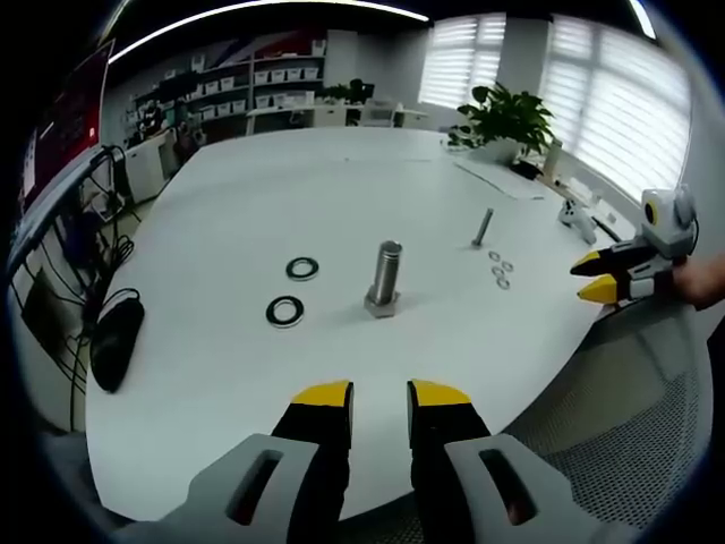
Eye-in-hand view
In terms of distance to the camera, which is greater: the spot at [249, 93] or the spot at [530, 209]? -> spot at [249, 93]
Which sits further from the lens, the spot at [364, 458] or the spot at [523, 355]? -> spot at [523, 355]
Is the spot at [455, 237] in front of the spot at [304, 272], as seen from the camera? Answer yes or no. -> No.
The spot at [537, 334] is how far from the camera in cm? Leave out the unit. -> 21.6
